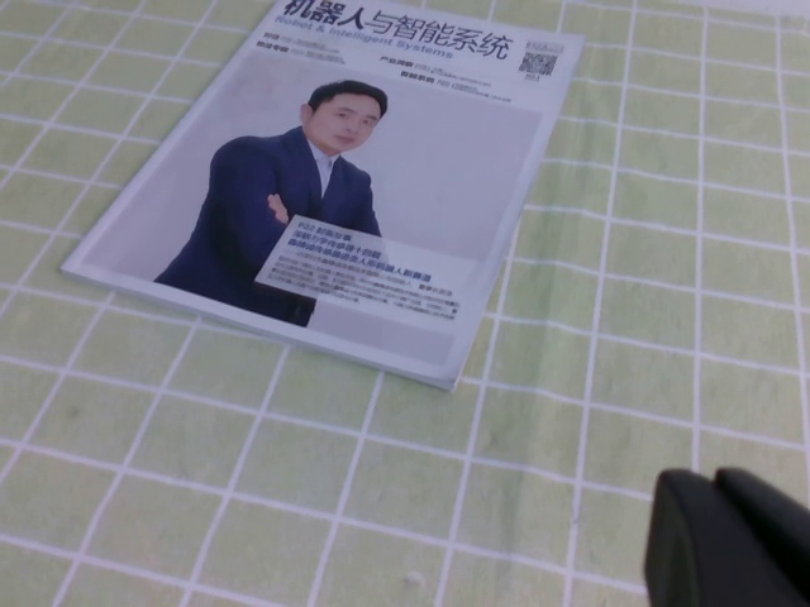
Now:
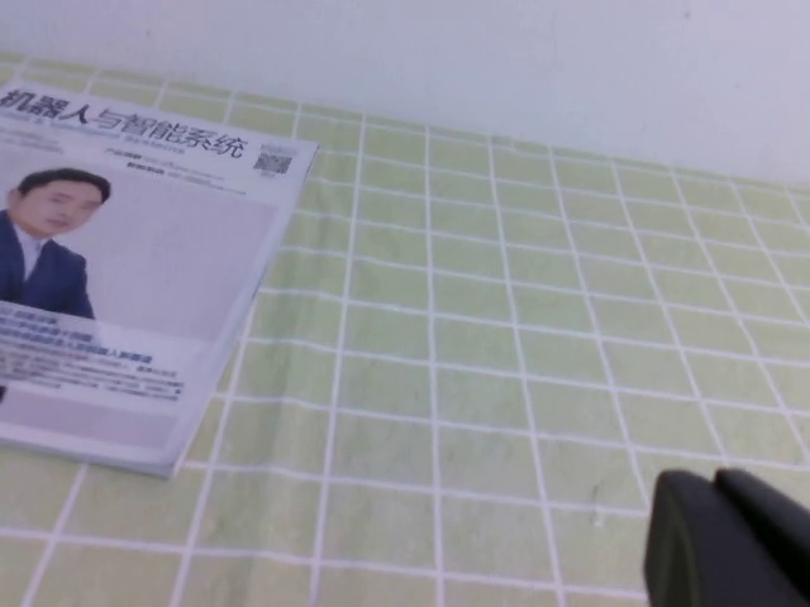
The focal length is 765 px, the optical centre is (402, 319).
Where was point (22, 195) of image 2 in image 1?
[312, 110]
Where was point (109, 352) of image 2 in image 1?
[395, 269]
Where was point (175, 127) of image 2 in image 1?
[443, 27]
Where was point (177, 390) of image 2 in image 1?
[454, 309]
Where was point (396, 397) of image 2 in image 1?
[658, 326]
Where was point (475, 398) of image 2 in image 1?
[742, 331]
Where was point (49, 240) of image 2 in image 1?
[339, 157]
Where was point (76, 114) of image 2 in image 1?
[352, 19]
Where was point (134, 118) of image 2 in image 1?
[405, 20]
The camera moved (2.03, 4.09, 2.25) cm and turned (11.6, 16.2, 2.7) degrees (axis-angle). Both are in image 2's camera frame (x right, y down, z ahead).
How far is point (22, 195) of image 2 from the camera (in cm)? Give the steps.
Same point in image 1: (312, 110)
Lens distortion: small
Without the rotation = (312, 110) rotated by (-11.6, -16.2, -2.7) degrees = (79, 271)
Parallax in y = 271 - 195 = 76 px
Pixels from centre = 271 - 319 = -48 px
Depth = (focal length · move down - pixels from centre · move ahead) / parallax = (765 · 4.09 - (-48) · 2.25) / 76 = (3128.85 - (-108)) / 76 = 3236.85 / 76 = 42.6 cm
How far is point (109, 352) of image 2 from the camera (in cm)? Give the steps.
Same point in image 1: (395, 269)
Lens distortion: small
Without the rotation = (395, 269) rotated by (-11.6, -16.2, -2.7) degrees = (172, 433)
Parallax in y = 433 - 352 = 81 px
Pixels from centre = 433 - 319 = 114 px
Depth = (focal length · move down - pixels from centre · move ahead) / parallax = (765 · 4.09 - 114 · 2.25) / 81 = (3128.85 - 256.5) / 81 = 2872.35 / 81 = 35.5 cm
